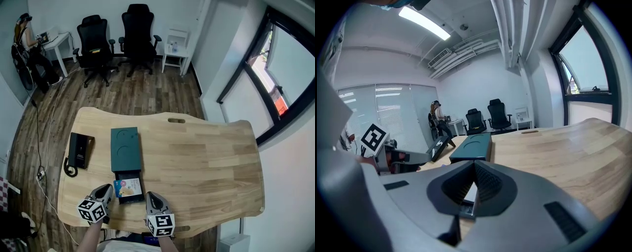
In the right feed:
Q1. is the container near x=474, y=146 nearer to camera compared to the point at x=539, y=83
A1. yes

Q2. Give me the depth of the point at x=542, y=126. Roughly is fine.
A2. approx. 144 cm

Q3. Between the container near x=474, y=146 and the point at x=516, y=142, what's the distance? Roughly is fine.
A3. approx. 24 cm

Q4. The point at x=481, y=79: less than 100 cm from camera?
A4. no

